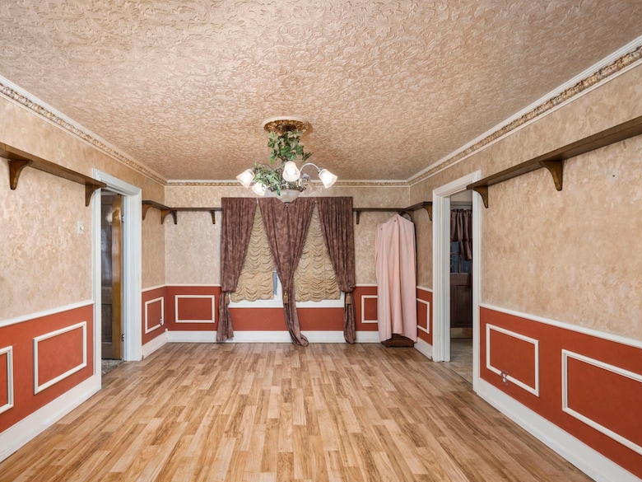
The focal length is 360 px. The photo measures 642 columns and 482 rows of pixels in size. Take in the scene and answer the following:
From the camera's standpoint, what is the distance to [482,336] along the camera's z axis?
12.6 feet

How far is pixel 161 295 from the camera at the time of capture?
5.47 m

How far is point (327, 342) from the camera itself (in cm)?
581

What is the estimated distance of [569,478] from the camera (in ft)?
7.85

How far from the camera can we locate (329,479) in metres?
2.25

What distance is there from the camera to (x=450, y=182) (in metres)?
4.53

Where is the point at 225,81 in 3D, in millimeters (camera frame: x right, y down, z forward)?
(-673, -1099, 2467)

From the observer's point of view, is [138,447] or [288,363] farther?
[288,363]

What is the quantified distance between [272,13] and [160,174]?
4118 millimetres

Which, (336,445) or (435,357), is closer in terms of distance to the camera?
(336,445)

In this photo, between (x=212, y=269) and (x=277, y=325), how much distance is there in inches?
55.6

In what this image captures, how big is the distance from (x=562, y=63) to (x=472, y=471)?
8.77ft

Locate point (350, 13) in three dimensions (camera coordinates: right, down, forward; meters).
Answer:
(0.13, -1.12, 1.84)

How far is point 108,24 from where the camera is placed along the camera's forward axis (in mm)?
1799

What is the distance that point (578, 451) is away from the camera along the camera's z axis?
255cm

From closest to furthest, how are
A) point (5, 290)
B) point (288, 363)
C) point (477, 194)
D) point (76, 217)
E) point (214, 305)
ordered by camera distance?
point (5, 290) < point (76, 217) < point (477, 194) < point (288, 363) < point (214, 305)

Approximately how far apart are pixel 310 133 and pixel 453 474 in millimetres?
3003

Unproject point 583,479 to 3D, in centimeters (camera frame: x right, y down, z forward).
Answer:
(165, 152, 238)

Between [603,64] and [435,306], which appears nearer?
[603,64]

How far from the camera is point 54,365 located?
2.88m

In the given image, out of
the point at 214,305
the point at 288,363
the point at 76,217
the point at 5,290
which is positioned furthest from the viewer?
the point at 214,305

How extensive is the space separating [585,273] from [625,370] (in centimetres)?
63

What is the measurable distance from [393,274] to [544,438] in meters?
3.01
